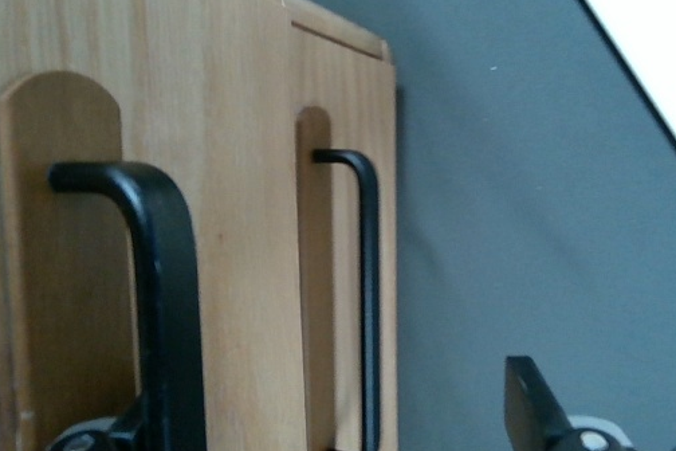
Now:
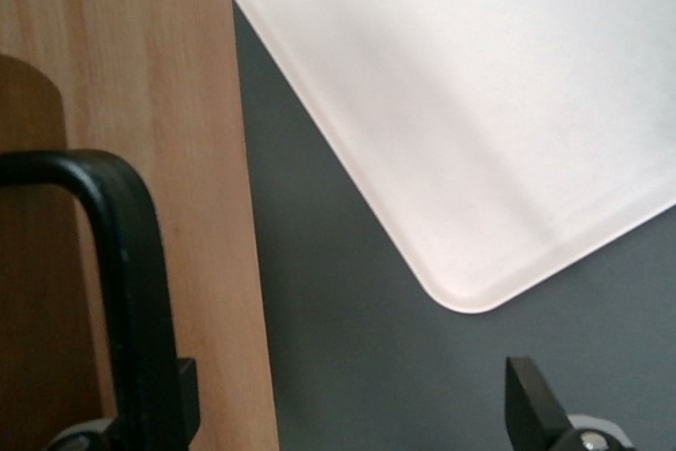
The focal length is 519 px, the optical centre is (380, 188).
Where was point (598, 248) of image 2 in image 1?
out of view
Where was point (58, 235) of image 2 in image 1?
moved
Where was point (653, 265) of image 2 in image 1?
out of view
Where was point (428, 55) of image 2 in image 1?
out of view
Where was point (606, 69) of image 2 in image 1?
out of view
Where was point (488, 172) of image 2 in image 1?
out of view
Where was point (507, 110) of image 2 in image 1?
out of view
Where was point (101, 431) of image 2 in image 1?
on the gripper
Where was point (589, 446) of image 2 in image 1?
on the gripper
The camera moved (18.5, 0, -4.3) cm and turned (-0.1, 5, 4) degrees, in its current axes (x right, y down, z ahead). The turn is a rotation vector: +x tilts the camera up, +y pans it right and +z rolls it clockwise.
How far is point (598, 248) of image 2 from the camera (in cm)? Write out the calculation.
In image 1: out of view, so can't triangulate
Depth: about 32.3 cm
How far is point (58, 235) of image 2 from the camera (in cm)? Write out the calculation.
In image 1: it moved, so can't triangulate
Depth: about 13.1 cm
